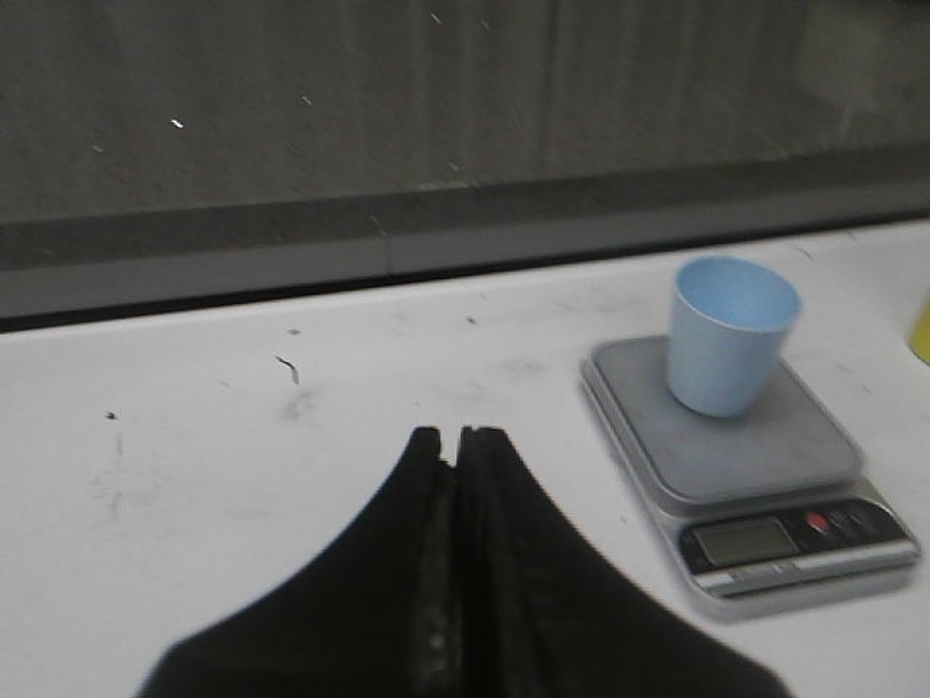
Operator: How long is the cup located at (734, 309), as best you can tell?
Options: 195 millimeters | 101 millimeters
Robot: 101 millimeters
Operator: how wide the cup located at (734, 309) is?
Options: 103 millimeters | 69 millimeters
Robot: 69 millimeters
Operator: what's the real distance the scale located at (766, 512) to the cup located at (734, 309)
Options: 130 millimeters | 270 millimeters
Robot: 130 millimeters
